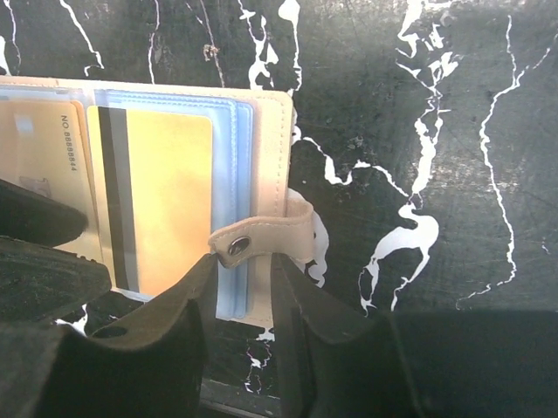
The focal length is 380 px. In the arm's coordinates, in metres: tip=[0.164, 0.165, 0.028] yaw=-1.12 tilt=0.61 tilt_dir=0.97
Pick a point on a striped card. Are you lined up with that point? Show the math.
Striped card: at (166, 192)
Going straight down, the gripper lands at: (230, 256)
Offset right in the picture ≈ -0.032 m
Offset up in the picture ≈ 0.022 m
Picture right, in the arm's axes = (cos(yaw), sin(yaw)) = (cos(-1.12), sin(-1.12)) = (0.436, -0.900)
Picture up, in the arm's axes = (-sin(yaw), cos(yaw)) = (0.900, 0.436)
Move = offset right × picture right + offset up × picture up = -0.032 × (0.436, -0.900) + 0.022 × (0.900, 0.436) = (0.006, 0.038) m
Goal = tip + move = (0.164, 0.165) + (0.006, 0.038) = (0.170, 0.203) m
Length of the move = √(0.006² + 0.038²) = 0.038 m
Lined up (within 0.02 m)? 0.038 ≥ 0.02, so no
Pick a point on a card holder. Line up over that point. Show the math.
Card holder: at (275, 157)
Going straight down, the gripper lands at: (230, 256)
Offset right in the picture ≈ 0.014 m
Offset up in the picture ≈ 0.038 m
Picture right, in the arm's axes = (cos(yaw), sin(yaw)) = (cos(-1.12), sin(-1.12)) = (0.436, -0.900)
Picture up, in the arm's axes = (-sin(yaw), cos(yaw)) = (0.900, 0.436)
Move = offset right × picture right + offset up × picture up = 0.014 × (0.436, -0.900) + 0.038 × (0.900, 0.436) = (0.040, 0.004) m
Goal = tip + move = (0.164, 0.165) + (0.040, 0.004) = (0.204, 0.169) m
Length of the move = √(0.040² + 0.004²) = 0.040 m
Lined up already (within 0.02 m)? 0.040 ≥ 0.02, so no
